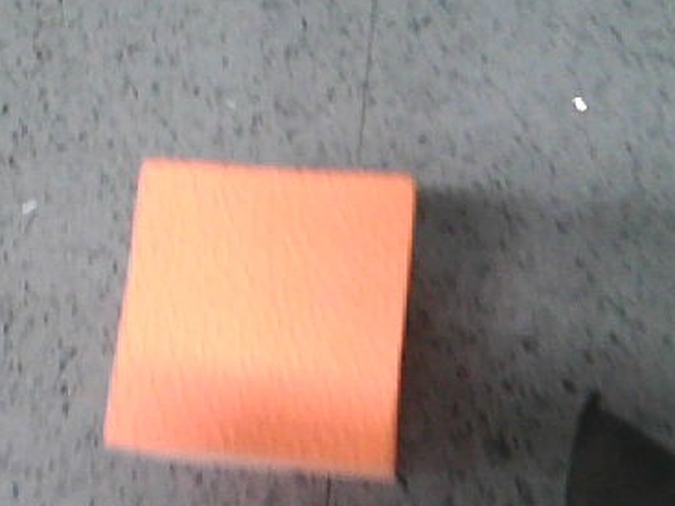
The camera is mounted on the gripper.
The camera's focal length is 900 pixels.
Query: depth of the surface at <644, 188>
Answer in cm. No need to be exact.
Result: Roughly 26 cm.
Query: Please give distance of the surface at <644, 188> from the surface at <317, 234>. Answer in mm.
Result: Around 110 mm, point to point.
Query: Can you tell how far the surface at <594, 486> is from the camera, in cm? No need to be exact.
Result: Somewhere near 11 cm.
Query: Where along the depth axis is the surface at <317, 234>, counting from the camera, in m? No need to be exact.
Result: About 0.19 m.
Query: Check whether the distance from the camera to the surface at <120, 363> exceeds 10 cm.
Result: yes
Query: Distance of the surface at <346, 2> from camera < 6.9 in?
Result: no
